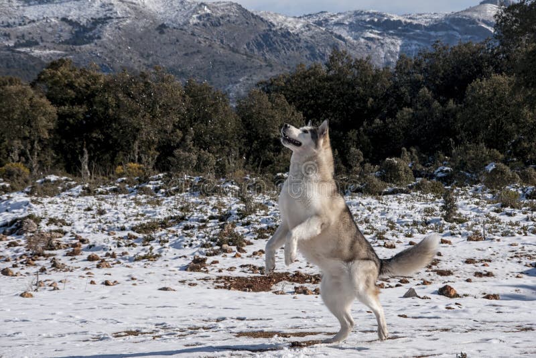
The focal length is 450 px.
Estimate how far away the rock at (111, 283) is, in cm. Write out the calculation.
Edge pixels: (102, 283), (119, 283)
Real size ≈ 31.6 cm
Size in the image = 119 - 102 = 17 px
Distance from the camera = focal length · real size / size in the image = 450 · 31.6 / 17 = 836.5 cm
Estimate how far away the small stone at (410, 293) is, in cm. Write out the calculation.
Edge pixels: (402, 297), (419, 296)
Real size ≈ 27.2 cm
Size in the image = √((419 - 402)² + (297 - 296)²) = 17 px
Distance from the camera = focal length · real size / size in the image = 450 · 27.2 / 17 = 720.0 cm
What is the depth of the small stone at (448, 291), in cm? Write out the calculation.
Edge pixels: (438, 289), (459, 296)
Real size ≈ 36.0 cm
Size in the image = √((459 - 438)² + (296 - 289)²) = 22 px
Distance from the camera = focal length · real size / size in the image = 450 · 36.0 / 22 = 736.4 cm
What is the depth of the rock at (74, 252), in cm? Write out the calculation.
Edge pixels: (65, 253), (81, 251)
Real size ≈ 36.4 cm
Size in the image = √((81 - 65)² + (253 - 251)²) = 16 px
Distance from the camera = focal length · real size / size in the image = 450 · 36.4 / 16 = 1023.8 cm
